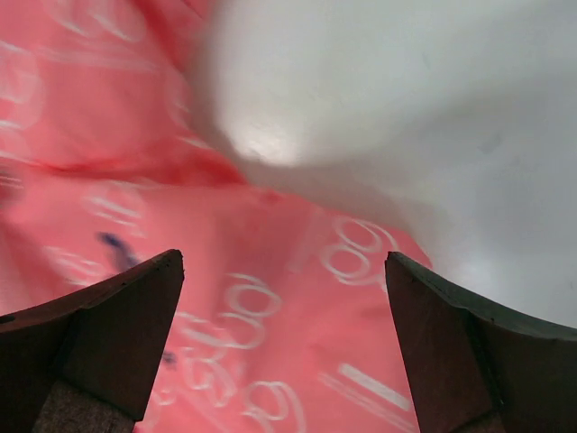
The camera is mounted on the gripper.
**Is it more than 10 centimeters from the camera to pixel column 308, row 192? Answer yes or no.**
Yes

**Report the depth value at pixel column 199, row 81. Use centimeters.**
23.3 centimeters

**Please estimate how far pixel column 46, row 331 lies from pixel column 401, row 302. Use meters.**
0.106 meters

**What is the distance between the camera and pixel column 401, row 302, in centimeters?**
12.8 centimeters

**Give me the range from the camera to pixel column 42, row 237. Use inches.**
8.3 inches

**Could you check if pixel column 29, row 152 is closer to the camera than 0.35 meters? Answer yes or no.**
Yes

